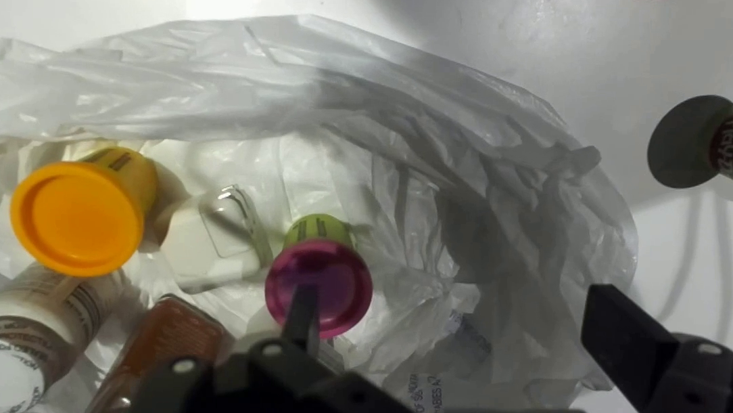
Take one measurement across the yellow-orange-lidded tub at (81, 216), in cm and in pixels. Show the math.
Real span ≈ 5.0 cm
Opposite edges: (73, 161), (105, 273)
Span in the image = √((105 − 73)² + (273 − 161)²) = 116 px
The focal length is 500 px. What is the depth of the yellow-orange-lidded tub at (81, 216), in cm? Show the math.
Depth = focal length × real span ÷ span in the image = 500 × 5.0 ÷ 116 = 21.6 cm
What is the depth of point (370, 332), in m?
0.301
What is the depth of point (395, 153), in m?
0.233
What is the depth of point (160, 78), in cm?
19.4
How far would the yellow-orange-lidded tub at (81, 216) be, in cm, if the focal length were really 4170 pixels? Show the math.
Depth = focal length × real span ÷ span in the image = 4170 × 5.0 ÷ 116 = 179.7 cm
